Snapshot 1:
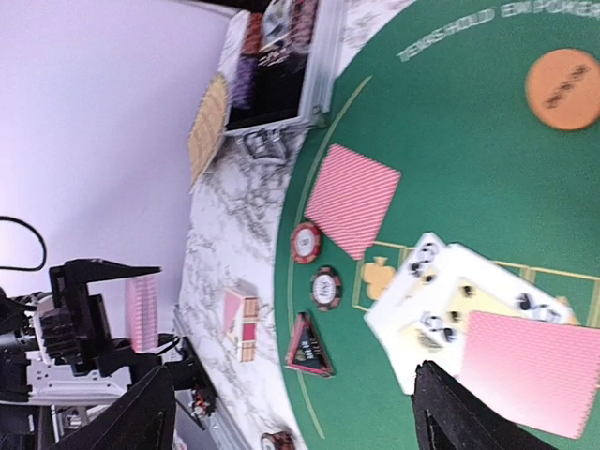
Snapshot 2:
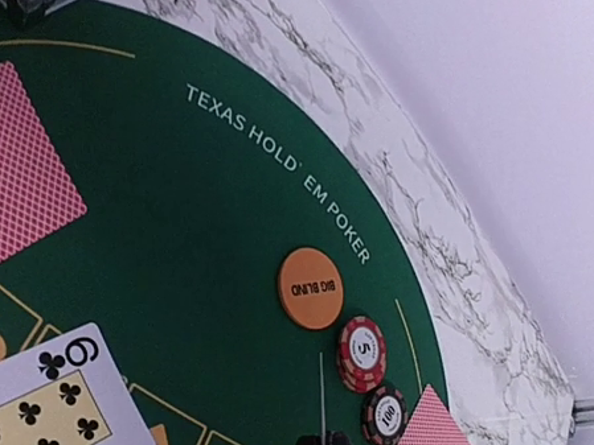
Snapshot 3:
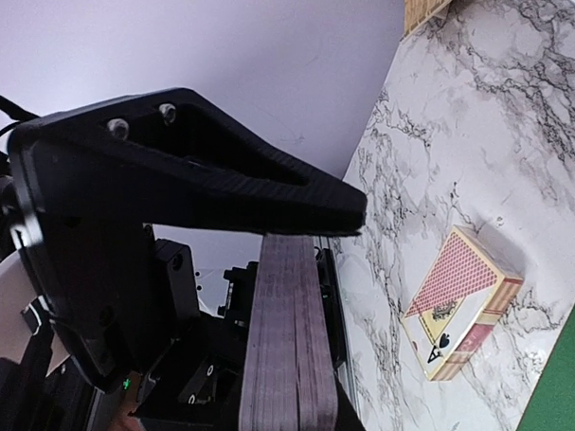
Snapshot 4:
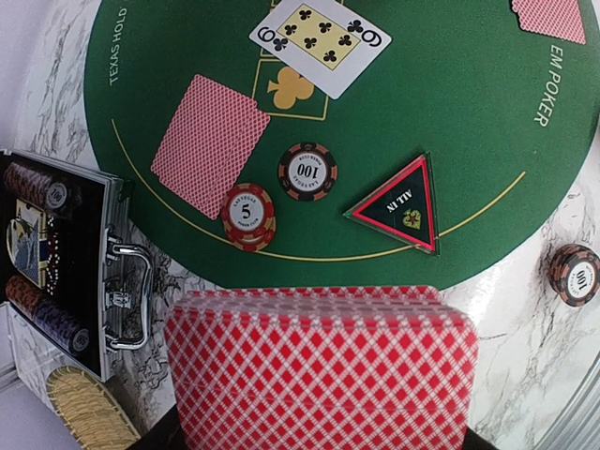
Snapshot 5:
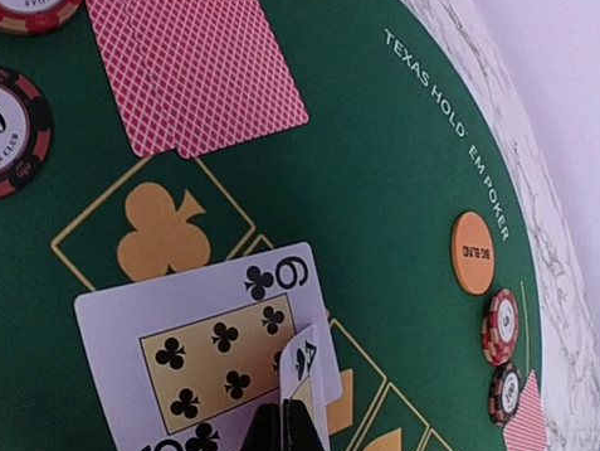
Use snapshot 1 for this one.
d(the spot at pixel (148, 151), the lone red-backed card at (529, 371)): 71.6 cm
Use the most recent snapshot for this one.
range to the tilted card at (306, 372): 13.9 cm
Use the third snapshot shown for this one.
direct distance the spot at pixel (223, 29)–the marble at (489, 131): 38.2 cm
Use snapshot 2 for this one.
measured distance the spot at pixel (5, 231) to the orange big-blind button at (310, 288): 16.8 cm
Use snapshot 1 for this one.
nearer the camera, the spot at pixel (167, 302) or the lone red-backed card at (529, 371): the lone red-backed card at (529, 371)
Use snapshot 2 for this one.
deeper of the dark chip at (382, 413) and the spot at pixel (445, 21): the spot at pixel (445, 21)
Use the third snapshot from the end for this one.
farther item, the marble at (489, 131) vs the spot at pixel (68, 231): the marble at (489, 131)
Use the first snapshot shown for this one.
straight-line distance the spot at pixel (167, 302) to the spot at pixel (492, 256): 75.8 cm
